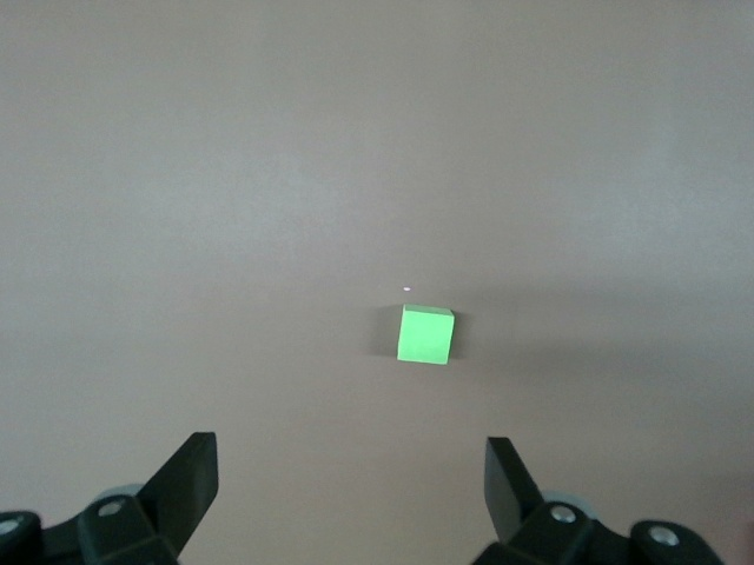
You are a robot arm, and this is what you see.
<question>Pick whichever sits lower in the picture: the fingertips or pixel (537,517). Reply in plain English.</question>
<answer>In the picture, pixel (537,517) appears lower than the fingertips.</answer>
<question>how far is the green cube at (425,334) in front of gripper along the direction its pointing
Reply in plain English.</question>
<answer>The remaining forward travel before the fingers are even with the green cube at (425,334) is 379 mm.</answer>
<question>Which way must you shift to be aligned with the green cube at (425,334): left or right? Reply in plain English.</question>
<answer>Aligning the TCP with the green cube at (425,334) requires a shift to the right.</answer>
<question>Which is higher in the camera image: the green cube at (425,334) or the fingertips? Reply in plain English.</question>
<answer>The green cube at (425,334) is higher in the camera image.</answer>
